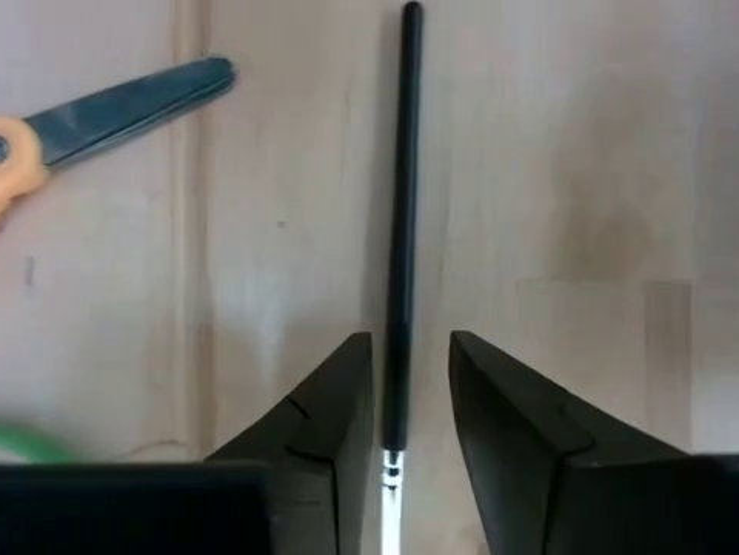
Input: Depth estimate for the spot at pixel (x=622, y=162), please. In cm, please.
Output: About 12.3 cm from the camera.
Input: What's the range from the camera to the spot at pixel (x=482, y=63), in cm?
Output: 12.2 cm.
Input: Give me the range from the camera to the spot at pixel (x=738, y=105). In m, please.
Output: Its depth is about 0.123 m.
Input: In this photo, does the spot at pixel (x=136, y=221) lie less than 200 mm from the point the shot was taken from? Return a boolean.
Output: True
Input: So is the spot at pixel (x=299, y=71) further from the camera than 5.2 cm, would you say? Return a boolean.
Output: True
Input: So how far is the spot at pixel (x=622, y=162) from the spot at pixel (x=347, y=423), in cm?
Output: Looks like 9.8 cm.
